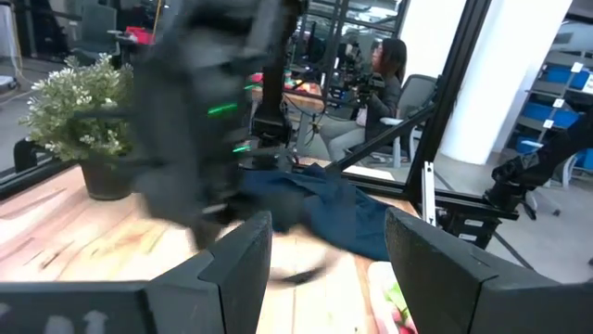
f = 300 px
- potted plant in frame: True.
